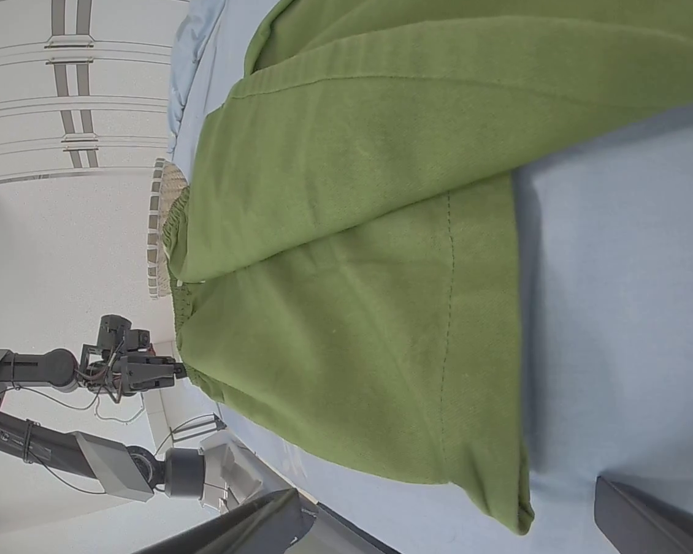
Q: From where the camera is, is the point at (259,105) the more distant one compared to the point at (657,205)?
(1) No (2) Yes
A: (2) Yes
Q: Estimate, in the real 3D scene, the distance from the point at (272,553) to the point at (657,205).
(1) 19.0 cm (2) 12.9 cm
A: (2) 12.9 cm
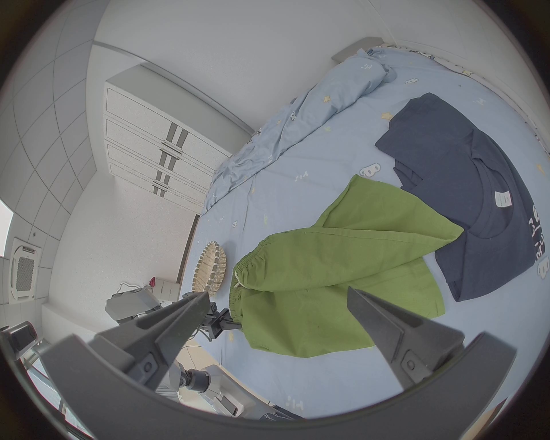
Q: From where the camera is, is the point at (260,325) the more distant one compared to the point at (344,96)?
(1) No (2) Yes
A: (1) No
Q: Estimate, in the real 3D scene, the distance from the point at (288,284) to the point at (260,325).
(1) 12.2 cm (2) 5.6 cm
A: (1) 12.2 cm
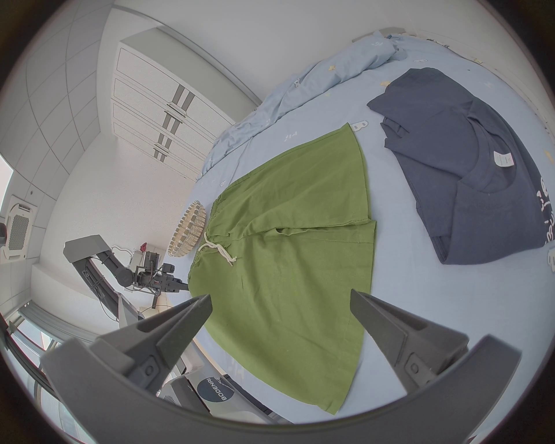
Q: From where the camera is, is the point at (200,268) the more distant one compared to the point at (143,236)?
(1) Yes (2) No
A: (2) No
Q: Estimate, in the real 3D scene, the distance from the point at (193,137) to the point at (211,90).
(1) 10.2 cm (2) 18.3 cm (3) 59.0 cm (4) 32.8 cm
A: (3) 59.0 cm
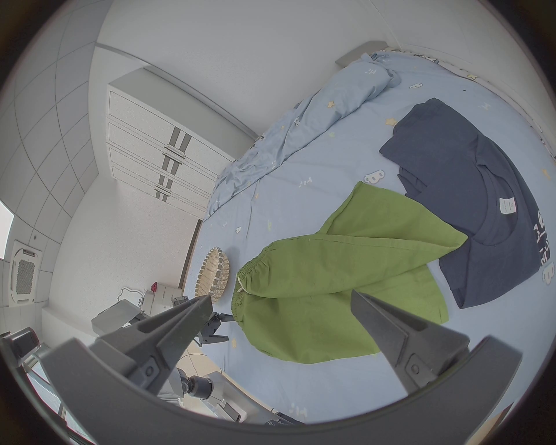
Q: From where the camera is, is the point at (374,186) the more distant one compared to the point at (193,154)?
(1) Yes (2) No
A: (2) No
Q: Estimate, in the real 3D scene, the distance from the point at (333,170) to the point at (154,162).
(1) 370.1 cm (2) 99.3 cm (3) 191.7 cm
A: (3) 191.7 cm
